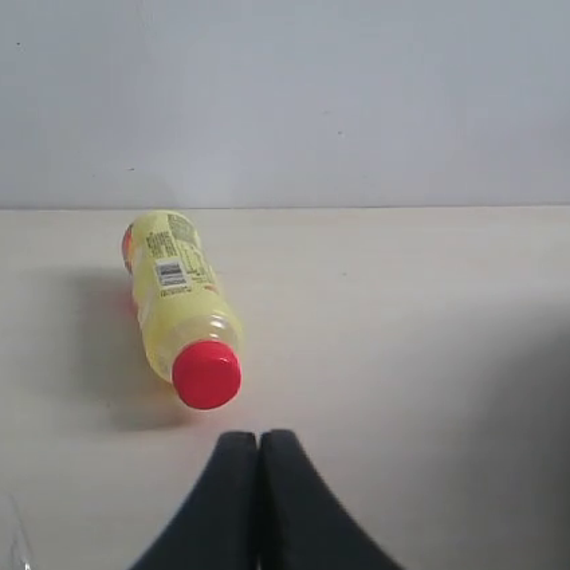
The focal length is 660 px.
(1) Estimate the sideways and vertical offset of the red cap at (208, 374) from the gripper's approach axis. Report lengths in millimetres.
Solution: 23 millimetres left, 99 millimetres down
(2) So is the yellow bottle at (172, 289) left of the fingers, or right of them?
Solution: left
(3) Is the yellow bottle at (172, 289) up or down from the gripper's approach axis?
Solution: down
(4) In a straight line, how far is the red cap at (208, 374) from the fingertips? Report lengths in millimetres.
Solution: approx. 256 millimetres
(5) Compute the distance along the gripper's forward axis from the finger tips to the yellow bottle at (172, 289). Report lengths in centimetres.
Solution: approx. 29.7 centimetres
